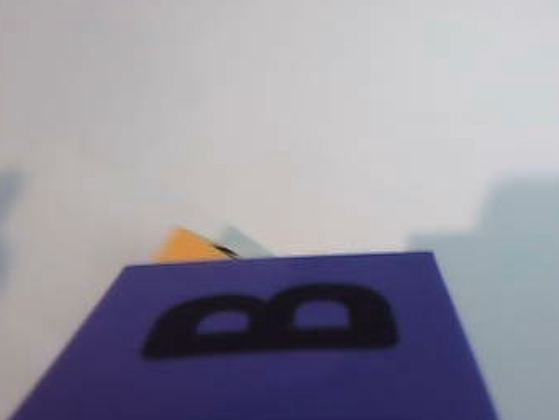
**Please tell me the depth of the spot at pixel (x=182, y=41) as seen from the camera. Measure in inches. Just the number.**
14.6

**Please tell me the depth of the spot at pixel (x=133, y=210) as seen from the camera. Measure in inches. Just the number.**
14.4

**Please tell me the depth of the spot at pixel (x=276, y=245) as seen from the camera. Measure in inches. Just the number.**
13.3

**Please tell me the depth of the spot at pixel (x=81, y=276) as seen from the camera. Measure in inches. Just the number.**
14.5

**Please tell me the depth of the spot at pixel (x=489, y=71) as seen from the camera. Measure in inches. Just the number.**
12.5

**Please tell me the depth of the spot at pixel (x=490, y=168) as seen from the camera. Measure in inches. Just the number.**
12.2

